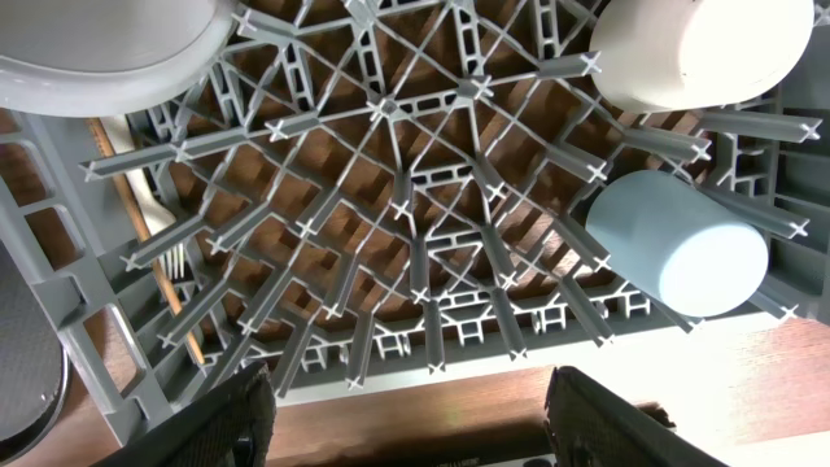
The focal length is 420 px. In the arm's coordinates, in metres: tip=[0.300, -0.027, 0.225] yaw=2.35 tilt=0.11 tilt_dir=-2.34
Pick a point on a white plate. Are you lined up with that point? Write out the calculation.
White plate: at (105, 53)
Spot straight below the gripper: (413, 192)
Gap right in the picture ≈ -0.137 m
Gap up in the picture ≈ 0.079 m
Picture right, in the arm's axes = (cos(yaw), sin(yaw)) = (cos(2.35), sin(2.35)) = (-0.703, 0.711)
Picture up, in the arm's axes = (-sin(yaw), cos(yaw)) = (-0.711, -0.703)
Move = gap right * picture right + gap up * picture up = -0.137 * (-0.703, 0.711) + 0.079 * (-0.711, -0.703) = (0.040, -0.153) m
Target = tip + move = (0.300, -0.027) + (0.040, -0.153) = (0.340, -0.180) m
Length of the move = sqrt(0.040^2 + (-0.153)^2) = 0.158 m
Lined up (within 0.02 m)? 0.158 >= 0.02, so no
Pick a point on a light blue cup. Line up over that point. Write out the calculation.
Light blue cup: at (681, 240)
Spot straight below the gripper: (413, 192)
Gap right in the picture ≈ 0.144 m
Gap up in the picture ≈ -0.010 m
Picture right, in the arm's axes = (cos(yaw), sin(yaw)) = (cos(2.35), sin(2.35)) = (-0.703, 0.711)
Picture up, in the arm's axes = (-sin(yaw), cos(yaw)) = (-0.711, -0.703)
Move = gap right * picture right + gap up * picture up = 0.144 * (-0.703, 0.711) + (-0.010) * (-0.711, -0.703) = (-0.094, 0.109) m
Target = tip + move = (0.300, -0.027) + (-0.094, 0.109) = (0.206, 0.082) m
Length of the move = sqrt((-0.094)^2 + 0.109^2) = 0.144 m
Already lined up (within 0.02 m)? 0.144 >= 0.02, so no
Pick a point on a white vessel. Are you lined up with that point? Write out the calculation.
White vessel: at (694, 53)
Spot straight below the gripper: (413, 192)
Gap right in the picture ≈ 0.128 m
Gap up in the picture ≈ 0.081 m
Picture right, in the arm's axes = (cos(yaw), sin(yaw)) = (cos(2.35), sin(2.35)) = (-0.703, 0.711)
Picture up, in the arm's axes = (-sin(yaw), cos(yaw)) = (-0.711, -0.703)
Move = gap right * picture right + gap up * picture up = 0.128 * (-0.703, 0.711) + 0.081 * (-0.711, -0.703) = (-0.148, 0.034) m
Target = tip + move = (0.300, -0.027) + (-0.148, 0.034) = (0.152, 0.007) m
Length of the move = sqrt((-0.148)^2 + 0.034^2) = 0.152 m
Lined up (within 0.02 m)? 0.152 >= 0.02, so no
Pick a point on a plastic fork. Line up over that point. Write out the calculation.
Plastic fork: at (156, 218)
Spot straight below the gripper: (413, 192)
Gap right in the picture ≈ -0.194 m
Gap up in the picture ≈ -0.027 m
Picture right, in the arm's axes = (cos(yaw), sin(yaw)) = (cos(2.35), sin(2.35)) = (-0.703, 0.711)
Picture up, in the arm's axes = (-sin(yaw), cos(yaw)) = (-0.711, -0.703)
Move = gap right * picture right + gap up * picture up = -0.194 * (-0.703, 0.711) + (-0.027) * (-0.711, -0.703) = (0.156, -0.119) m
Target = tip + move = (0.300, -0.027) + (0.156, -0.119) = (0.456, -0.146) m
Length of the move = sqrt(0.156^2 + (-0.119)^2) = 0.196 m
Already lined up (within 0.02 m)? 0.196 >= 0.02, so no
